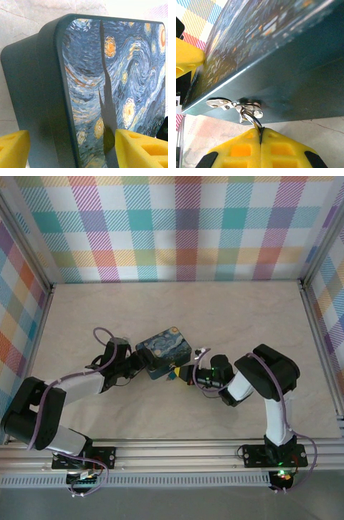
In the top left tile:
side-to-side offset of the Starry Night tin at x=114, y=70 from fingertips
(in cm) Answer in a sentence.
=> To line the gripper up with the Starry Night tin at x=114, y=70, it needs to move 2.7 cm to the right.
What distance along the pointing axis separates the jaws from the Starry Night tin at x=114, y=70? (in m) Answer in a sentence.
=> The forward offset of the Starry Night tin at x=114, y=70 from the gripper's fingertips along the gripper's pointing direction is 0.014 m.
